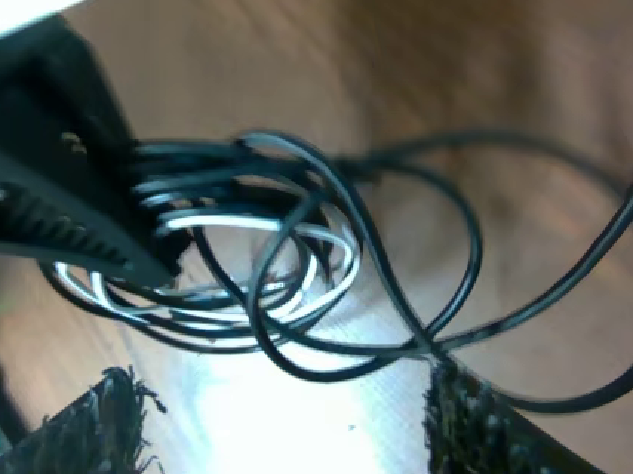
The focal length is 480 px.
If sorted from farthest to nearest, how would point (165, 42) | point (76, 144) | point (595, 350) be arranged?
point (165, 42) → point (595, 350) → point (76, 144)

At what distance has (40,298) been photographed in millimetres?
404

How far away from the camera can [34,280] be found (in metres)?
0.407

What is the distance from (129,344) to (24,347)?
0.126 meters

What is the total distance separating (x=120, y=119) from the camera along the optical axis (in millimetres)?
150

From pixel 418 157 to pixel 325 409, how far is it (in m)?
0.164

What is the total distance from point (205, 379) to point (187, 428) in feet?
0.129

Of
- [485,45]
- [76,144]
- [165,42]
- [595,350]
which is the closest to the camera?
[76,144]

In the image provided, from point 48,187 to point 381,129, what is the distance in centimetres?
21.5

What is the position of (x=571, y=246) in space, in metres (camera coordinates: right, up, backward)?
(0.130, -0.005, -0.259)

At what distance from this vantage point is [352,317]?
29.9cm

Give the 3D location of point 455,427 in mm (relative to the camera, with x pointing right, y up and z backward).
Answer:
(23, -32, -83)

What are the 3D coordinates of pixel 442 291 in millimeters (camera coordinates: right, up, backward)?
(71, -31, -281)

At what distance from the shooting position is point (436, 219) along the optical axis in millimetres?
284

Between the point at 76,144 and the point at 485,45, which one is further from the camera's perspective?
the point at 485,45

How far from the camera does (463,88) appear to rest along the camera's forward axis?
0.930ft

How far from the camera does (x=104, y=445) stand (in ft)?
0.279

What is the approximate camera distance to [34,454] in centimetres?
6.4

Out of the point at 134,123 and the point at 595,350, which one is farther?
the point at 134,123

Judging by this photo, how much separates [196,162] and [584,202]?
20.7cm

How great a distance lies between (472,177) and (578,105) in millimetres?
62

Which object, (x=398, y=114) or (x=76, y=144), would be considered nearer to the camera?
(x=76, y=144)

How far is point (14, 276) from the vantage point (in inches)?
16.50
